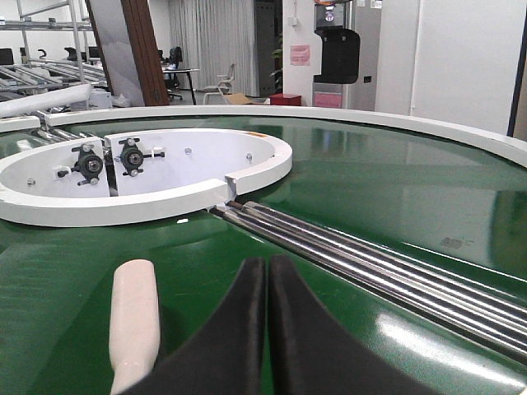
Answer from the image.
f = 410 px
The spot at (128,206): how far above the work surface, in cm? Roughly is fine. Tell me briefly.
Relative to the work surface, the height of the spot at (128,206) is 3 cm.
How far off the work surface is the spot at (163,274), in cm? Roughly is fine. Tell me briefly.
The spot at (163,274) is 0 cm above the work surface.
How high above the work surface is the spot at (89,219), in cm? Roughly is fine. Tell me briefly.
Measured up from the work surface, the spot at (89,219) is at 2 cm.
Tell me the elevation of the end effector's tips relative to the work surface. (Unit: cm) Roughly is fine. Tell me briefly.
To bring its tips level with the work surface, the hand must descend 19 cm.
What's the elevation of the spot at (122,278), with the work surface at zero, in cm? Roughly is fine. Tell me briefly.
Relative to the work surface, the height of the spot at (122,278) is 6 cm.
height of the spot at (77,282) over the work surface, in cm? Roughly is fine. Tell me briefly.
The spot at (77,282) is 0 cm above the work surface.
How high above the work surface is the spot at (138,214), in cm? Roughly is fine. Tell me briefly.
Measured up from the work surface, the spot at (138,214) is at 2 cm.
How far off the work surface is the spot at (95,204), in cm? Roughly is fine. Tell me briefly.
The spot at (95,204) is 4 cm above the work surface.
